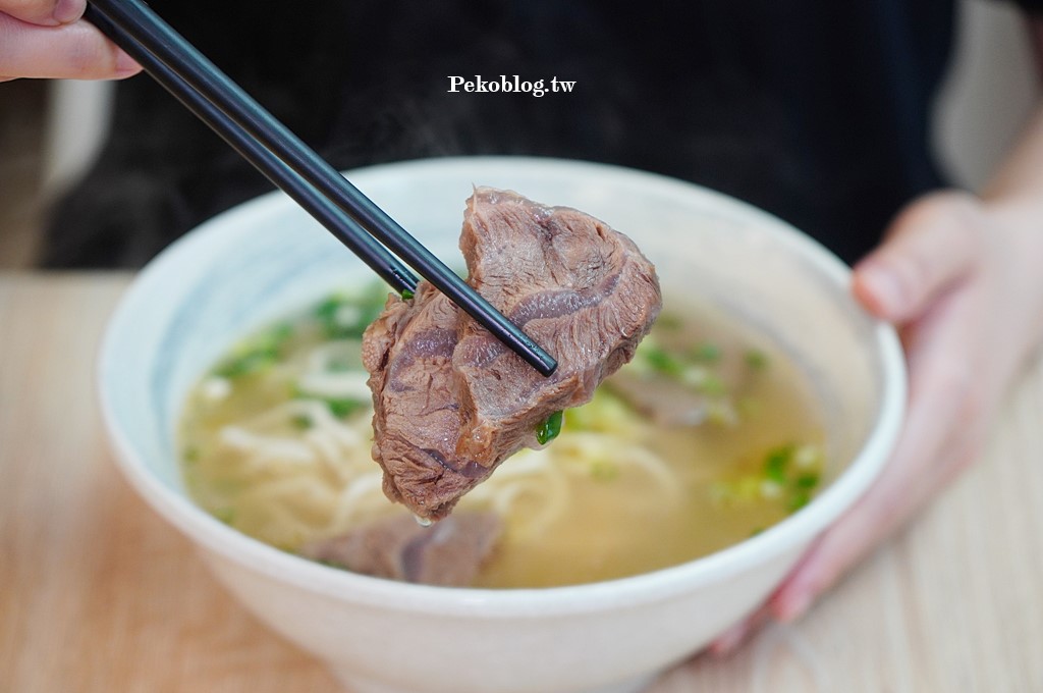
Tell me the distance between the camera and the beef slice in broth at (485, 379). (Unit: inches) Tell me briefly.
The depth is 14.2 in.
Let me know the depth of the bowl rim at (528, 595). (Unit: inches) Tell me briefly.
It's about 15.4 in away.
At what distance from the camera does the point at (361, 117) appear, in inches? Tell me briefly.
21.8 in, roughly.
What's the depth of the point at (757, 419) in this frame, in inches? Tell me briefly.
About 20.9 in.
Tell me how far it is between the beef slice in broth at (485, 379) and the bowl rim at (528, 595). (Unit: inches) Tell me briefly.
~2.5 in
